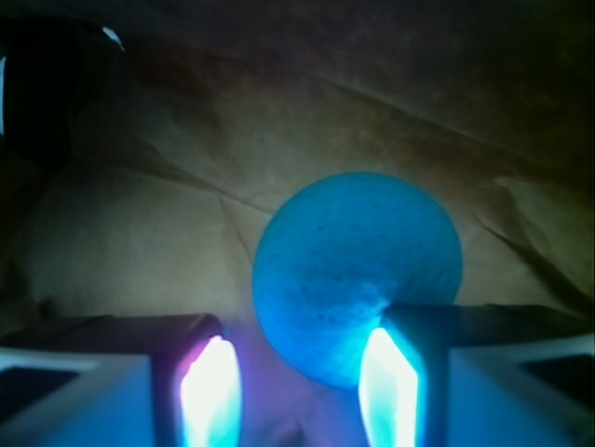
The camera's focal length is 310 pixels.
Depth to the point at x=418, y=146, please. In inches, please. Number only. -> 2.8
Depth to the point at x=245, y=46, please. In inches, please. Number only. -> 2.5
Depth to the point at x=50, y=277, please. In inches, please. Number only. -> 2.6
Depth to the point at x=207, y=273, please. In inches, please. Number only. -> 2.7
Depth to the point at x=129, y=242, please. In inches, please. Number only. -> 2.7
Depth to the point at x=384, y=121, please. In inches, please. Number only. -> 2.7
